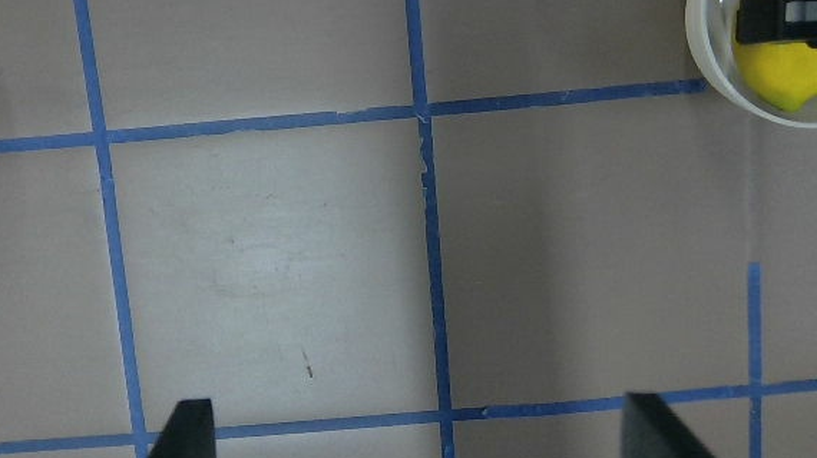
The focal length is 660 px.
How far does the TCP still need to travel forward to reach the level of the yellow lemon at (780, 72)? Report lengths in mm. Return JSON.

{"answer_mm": 285}

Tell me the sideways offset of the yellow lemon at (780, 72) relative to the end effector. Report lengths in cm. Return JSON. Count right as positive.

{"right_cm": 25.7}

